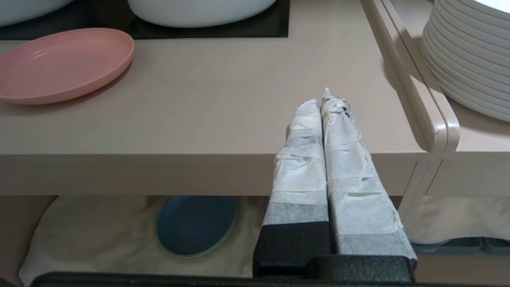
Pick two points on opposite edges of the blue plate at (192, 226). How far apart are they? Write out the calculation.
Real size ~ 17.5 cm
Endpoints: (157, 226), (232, 226)
Size in pixels = 232 - 157 = 75 px
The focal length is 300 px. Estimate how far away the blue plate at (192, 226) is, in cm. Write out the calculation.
Depth = focal length * real size / size in pixels = 300 * 17.5 / 75 = 70.0 cm
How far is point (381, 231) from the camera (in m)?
0.07
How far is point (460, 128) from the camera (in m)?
0.33
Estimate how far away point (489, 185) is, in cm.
34.9
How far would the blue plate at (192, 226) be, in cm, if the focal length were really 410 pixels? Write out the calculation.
Depth = focal length * real size / size in pixels = 410 * 17.5 / 75 = 95.7 cm
